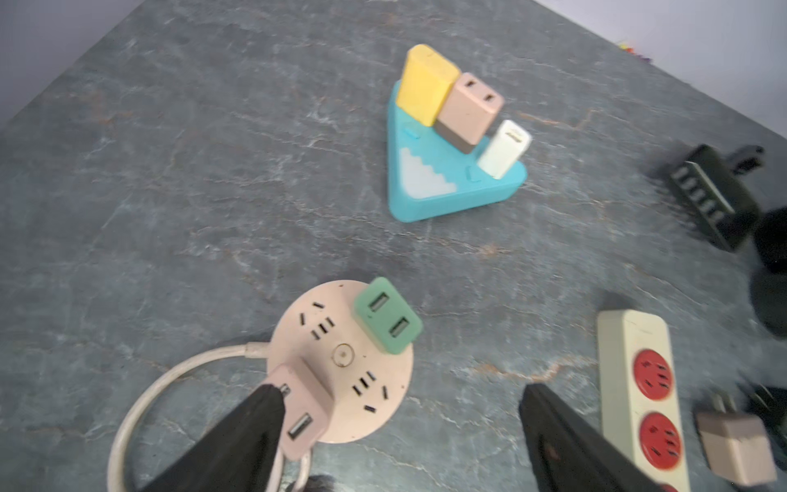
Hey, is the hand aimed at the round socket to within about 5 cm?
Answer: No
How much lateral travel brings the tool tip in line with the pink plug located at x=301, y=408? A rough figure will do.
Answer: 5 cm left
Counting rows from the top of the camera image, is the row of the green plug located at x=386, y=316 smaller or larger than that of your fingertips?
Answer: Smaller
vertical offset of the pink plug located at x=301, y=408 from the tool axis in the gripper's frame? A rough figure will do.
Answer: 5 cm down
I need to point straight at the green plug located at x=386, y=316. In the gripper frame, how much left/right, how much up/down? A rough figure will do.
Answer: 1 cm left, 2 cm down
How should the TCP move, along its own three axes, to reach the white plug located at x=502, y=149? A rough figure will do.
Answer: 9 cm right, 5 cm up, 17 cm forward
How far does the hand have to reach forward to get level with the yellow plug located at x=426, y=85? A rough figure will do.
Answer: 19 cm
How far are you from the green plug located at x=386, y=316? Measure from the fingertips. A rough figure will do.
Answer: 7 cm
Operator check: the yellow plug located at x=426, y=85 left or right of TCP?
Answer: Right
